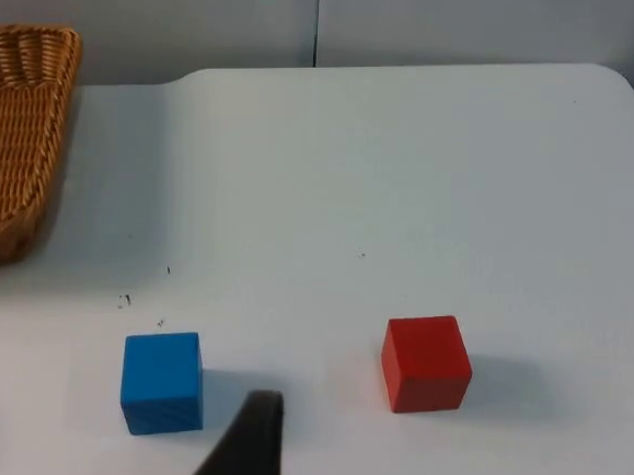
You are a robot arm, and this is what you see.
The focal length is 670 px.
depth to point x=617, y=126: 71.3 centimetres
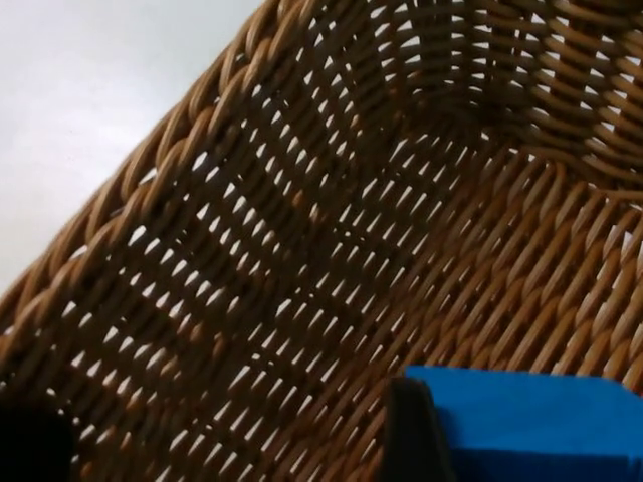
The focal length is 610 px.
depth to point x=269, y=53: 16.8 centimetres
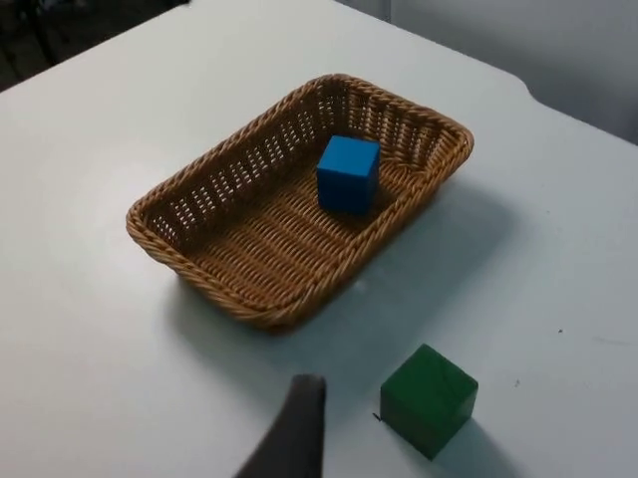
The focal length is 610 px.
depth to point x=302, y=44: 82.5 centimetres
